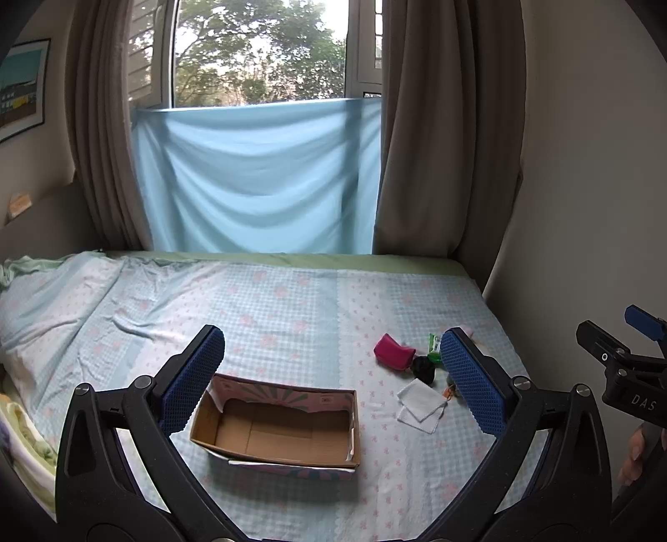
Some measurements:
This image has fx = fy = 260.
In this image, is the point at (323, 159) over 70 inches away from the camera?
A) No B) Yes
A

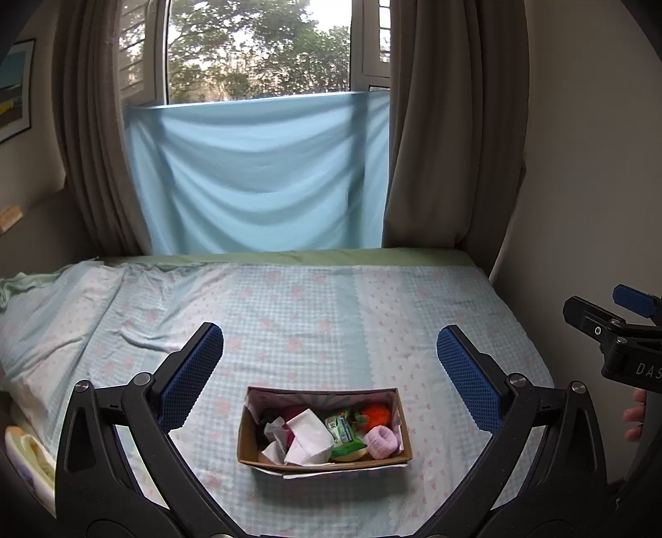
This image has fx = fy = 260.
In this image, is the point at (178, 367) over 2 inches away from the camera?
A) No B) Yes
B

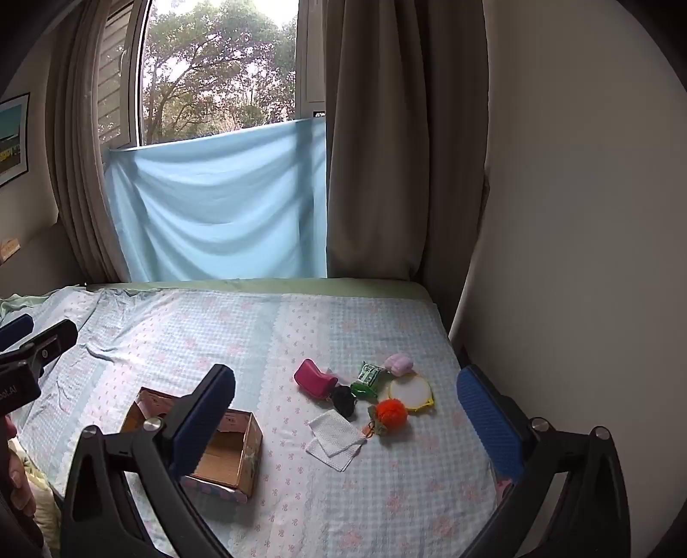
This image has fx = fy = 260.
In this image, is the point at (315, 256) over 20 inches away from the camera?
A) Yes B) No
A

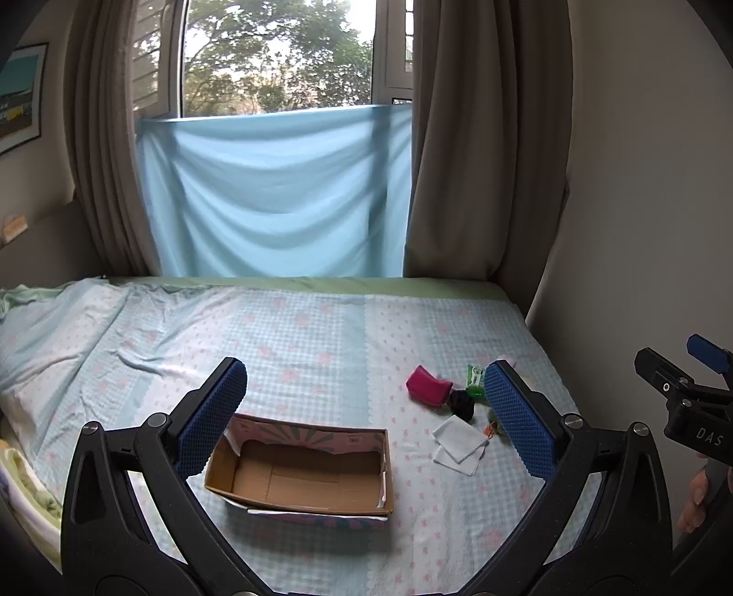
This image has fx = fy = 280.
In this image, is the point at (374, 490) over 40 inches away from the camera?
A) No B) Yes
A

